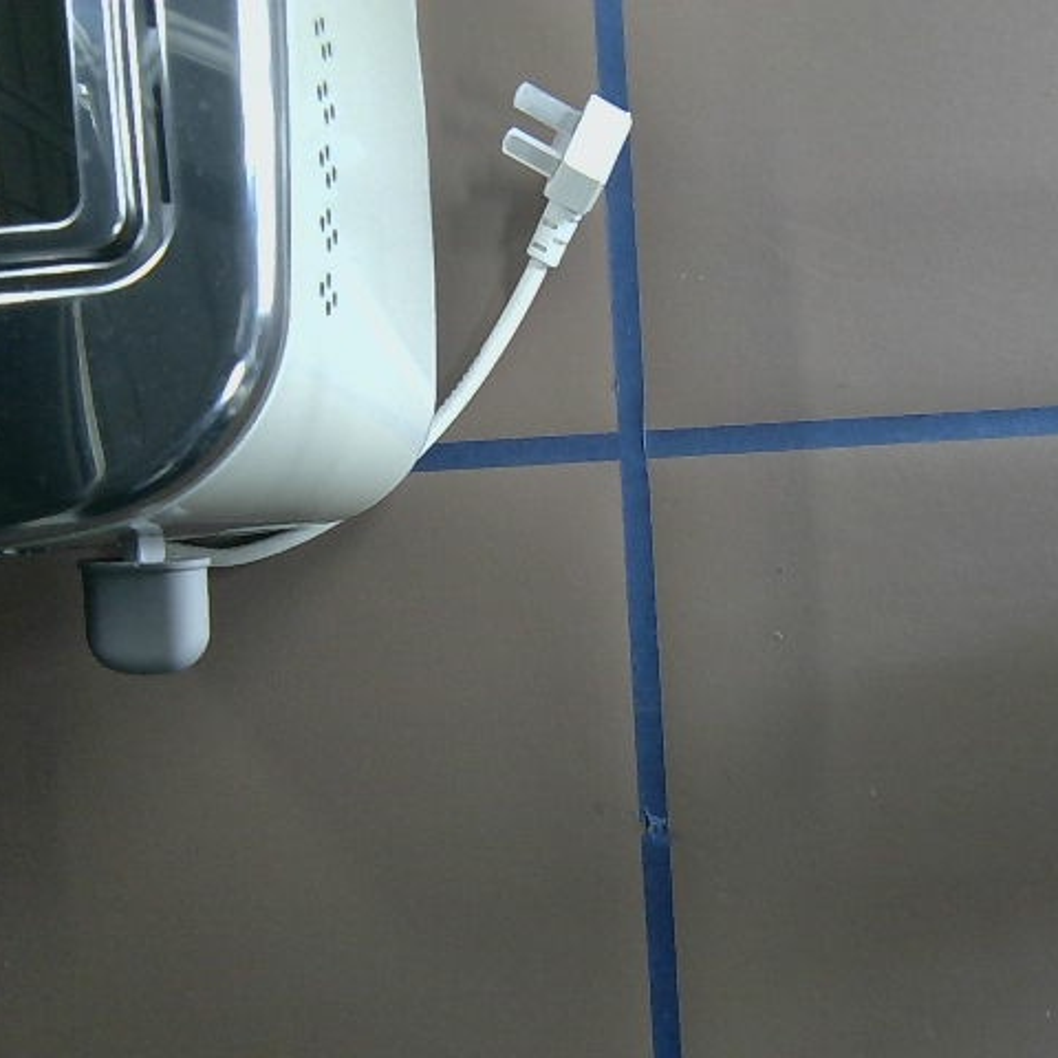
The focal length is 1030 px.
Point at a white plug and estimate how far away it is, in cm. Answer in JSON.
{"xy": [589, 137], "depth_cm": 32.9}
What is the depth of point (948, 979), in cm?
36.1
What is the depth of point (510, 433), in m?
0.363
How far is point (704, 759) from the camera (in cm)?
36.2
